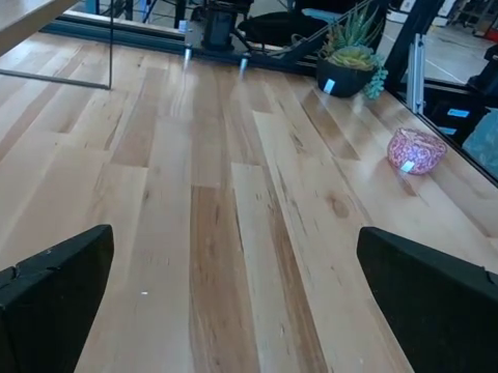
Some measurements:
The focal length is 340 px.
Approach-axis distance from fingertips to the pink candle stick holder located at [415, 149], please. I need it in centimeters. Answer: 30.9 cm forward.
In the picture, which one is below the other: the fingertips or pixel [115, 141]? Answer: The fingertips.
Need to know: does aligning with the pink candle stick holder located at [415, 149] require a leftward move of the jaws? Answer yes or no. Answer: No.
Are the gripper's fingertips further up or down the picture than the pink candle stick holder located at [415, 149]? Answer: Down.
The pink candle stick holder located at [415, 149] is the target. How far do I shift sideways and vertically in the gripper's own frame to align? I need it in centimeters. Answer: 24.6 cm right; 3.8 cm down.
